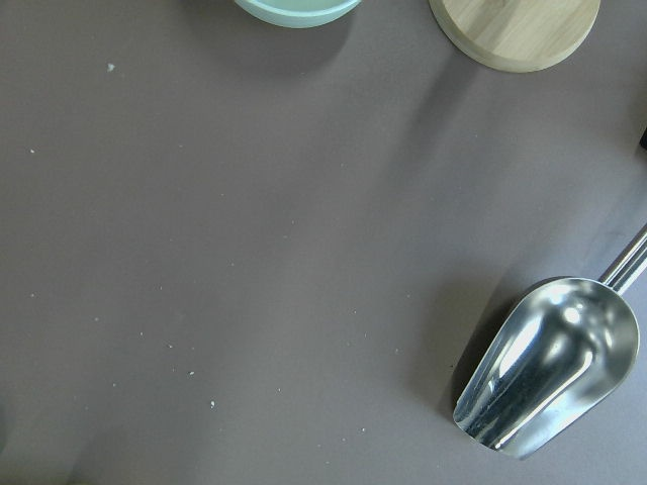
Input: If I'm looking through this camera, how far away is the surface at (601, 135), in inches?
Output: Its depth is about 15.4 inches.
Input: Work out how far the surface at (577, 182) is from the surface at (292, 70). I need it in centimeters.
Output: It's about 24.9 centimeters.
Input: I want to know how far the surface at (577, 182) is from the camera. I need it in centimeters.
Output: Around 38.5 centimeters.
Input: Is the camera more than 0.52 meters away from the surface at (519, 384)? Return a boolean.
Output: false
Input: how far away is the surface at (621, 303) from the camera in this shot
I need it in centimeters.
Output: About 33.3 centimeters from the camera.
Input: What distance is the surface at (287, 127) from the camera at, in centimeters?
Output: It's 35.8 centimeters away.
